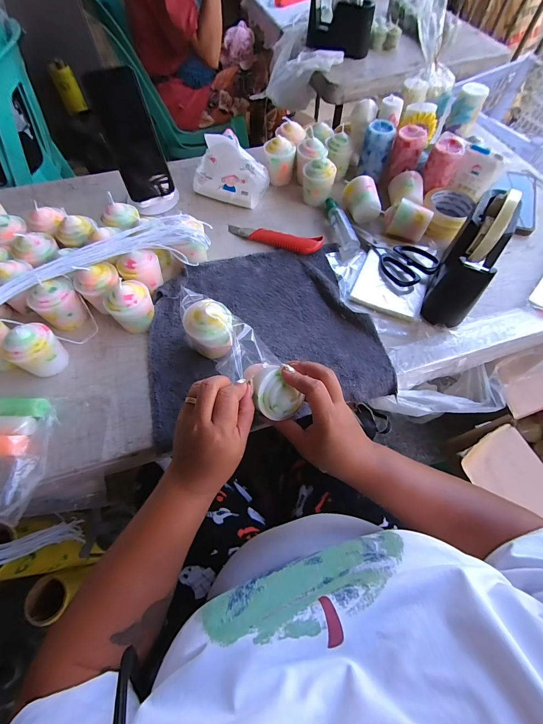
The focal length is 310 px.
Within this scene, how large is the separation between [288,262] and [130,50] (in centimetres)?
102.7

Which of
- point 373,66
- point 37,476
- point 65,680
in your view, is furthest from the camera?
point 373,66

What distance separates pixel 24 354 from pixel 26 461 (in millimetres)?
123

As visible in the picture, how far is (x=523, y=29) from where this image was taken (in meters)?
1.51

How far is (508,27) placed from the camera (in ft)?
5.11

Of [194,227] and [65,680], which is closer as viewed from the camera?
[65,680]

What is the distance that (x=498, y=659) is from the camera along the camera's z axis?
0.555ft

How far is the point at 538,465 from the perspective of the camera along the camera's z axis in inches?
18.16

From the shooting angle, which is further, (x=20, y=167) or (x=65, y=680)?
(x=20, y=167)

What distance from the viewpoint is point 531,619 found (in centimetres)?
18.6

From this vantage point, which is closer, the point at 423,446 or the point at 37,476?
the point at 37,476

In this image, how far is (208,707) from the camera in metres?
0.18

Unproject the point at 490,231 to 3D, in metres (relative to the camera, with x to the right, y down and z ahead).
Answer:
(0.274, -0.163, 0.387)

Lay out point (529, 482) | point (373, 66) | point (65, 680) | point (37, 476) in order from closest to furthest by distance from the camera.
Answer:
point (65, 680)
point (37, 476)
point (529, 482)
point (373, 66)

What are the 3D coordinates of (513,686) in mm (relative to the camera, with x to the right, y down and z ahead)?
(125, 168, 160)

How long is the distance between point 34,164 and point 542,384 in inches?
61.17

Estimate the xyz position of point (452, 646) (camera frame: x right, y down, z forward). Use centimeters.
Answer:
(10.8, 17.0, 18.5)

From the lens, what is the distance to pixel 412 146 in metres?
0.54

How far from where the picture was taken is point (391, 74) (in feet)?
2.76

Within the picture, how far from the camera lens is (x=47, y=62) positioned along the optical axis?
135.7 centimetres

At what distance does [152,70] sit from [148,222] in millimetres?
1008

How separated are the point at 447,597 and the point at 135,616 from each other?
0.26m

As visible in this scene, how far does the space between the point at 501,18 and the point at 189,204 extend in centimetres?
216.7
